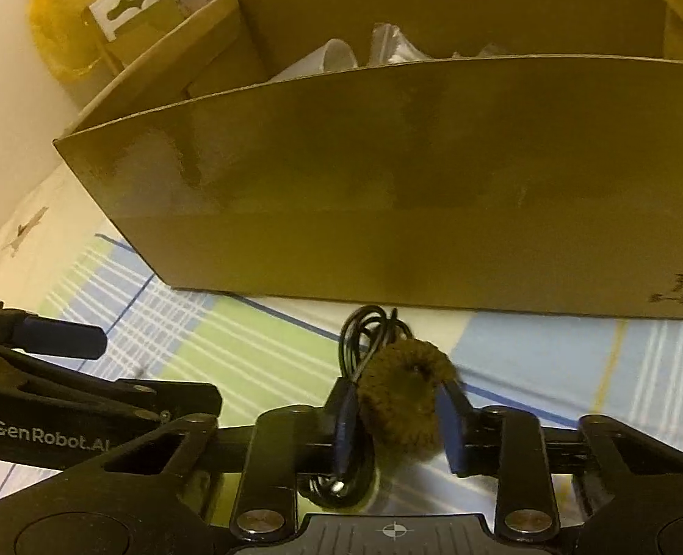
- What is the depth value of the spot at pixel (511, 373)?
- ~18.5 centimeters
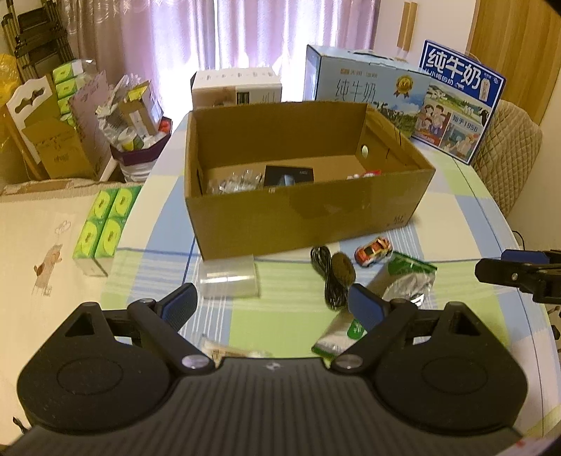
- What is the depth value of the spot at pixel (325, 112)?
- ~44.1 centimeters
